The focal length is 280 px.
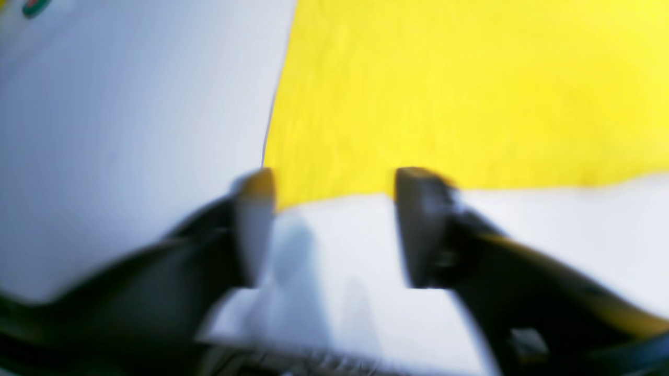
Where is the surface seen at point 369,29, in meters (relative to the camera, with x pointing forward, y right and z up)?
(0.273, 0.028, 0.156)

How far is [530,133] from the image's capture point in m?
0.21

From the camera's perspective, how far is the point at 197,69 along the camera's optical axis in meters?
0.29

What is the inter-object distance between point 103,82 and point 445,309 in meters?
0.40

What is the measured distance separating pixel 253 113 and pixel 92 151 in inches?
6.30

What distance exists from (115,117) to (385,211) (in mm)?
281

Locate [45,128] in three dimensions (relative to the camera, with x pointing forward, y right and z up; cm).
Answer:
(29.1, -30.8, 6.6)

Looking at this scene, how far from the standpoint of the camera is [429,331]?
0.17 m

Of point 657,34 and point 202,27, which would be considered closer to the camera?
point 657,34

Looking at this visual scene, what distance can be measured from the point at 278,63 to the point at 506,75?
0.661 ft

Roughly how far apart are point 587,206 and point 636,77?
120 millimetres

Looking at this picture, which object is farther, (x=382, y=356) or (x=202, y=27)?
(x=202, y=27)

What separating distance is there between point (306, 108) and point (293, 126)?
21 mm

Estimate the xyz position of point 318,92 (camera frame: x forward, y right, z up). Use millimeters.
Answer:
(253, -19, 88)

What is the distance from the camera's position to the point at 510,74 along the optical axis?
0.23 metres

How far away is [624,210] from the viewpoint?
17.5 centimetres

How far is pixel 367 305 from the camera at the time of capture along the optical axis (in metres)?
0.18

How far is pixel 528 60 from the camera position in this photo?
231mm

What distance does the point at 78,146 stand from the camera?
272mm

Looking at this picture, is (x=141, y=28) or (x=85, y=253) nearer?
(x=85, y=253)

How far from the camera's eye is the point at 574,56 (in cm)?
22.5
